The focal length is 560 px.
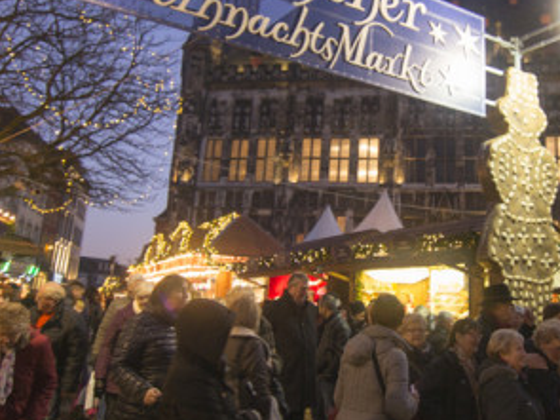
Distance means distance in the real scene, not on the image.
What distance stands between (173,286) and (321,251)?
8941 millimetres

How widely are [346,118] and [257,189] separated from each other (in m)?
6.75

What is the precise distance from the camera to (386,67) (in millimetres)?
5462

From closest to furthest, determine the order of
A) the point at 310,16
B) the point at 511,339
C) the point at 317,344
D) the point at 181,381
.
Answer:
the point at 181,381, the point at 511,339, the point at 310,16, the point at 317,344

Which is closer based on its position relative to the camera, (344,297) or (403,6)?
(403,6)

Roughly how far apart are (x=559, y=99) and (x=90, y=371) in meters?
28.7

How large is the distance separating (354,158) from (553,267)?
27.1m

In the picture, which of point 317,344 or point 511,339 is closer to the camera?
point 511,339

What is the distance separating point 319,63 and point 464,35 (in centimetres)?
191

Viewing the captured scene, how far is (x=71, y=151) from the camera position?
11424mm

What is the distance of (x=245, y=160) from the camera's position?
34.9 metres

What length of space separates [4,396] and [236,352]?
1555mm

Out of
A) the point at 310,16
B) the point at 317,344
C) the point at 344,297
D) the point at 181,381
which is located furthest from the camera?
the point at 344,297

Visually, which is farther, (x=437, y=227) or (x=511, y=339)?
(x=437, y=227)

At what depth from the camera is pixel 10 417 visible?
414 centimetres

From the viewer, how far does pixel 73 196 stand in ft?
39.3

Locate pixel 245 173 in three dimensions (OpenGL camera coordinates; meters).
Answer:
(-1.82, 2.25, -34.69)

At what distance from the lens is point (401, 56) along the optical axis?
18.2 ft

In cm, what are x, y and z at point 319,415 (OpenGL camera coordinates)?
(52, -241, -691)

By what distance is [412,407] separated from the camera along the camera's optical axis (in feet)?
10.6

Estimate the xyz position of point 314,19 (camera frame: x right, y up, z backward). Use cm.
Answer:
(34, 178, -519)

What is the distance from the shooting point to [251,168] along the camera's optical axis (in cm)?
3464

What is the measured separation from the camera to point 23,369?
168 inches
